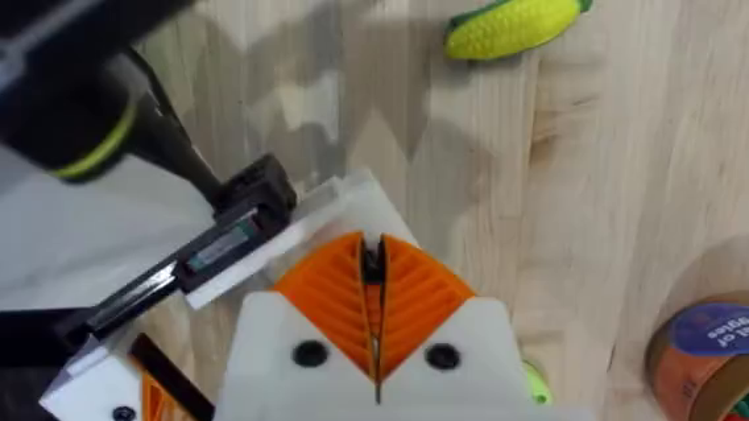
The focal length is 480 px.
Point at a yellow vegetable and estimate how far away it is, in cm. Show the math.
Pixel: (516, 27)
Edges: (445, 30), (566, 30)
Apparent size = 566 − 445 = 121 px
Actual size ≈ 7.5 cm
Distance from the camera = focal length × actual size / apparent size = 480 × 7.5 / 121 = 29.8 cm
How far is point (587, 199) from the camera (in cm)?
37.0
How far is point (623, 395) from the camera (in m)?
0.434
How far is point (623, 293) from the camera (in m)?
0.398
